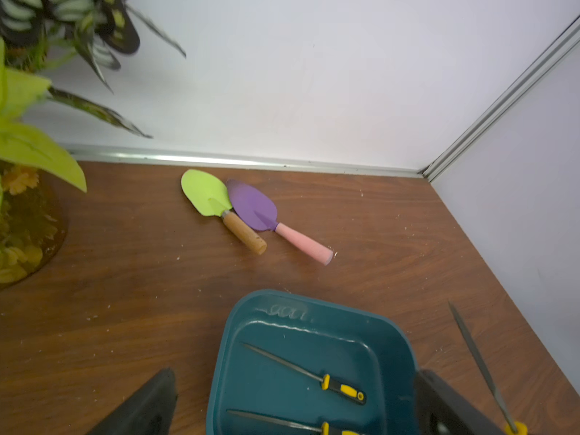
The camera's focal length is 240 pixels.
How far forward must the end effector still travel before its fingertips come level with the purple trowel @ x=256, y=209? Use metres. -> ~0.335 metres
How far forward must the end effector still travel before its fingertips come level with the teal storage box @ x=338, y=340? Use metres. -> ~0.189 metres
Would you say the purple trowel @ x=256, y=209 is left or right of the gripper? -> left
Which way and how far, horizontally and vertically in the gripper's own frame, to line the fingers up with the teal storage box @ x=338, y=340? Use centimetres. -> 6.8 centimetres to the right; 19.6 centimetres down
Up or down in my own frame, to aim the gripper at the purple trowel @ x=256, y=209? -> down
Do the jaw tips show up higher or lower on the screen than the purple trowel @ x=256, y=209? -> lower
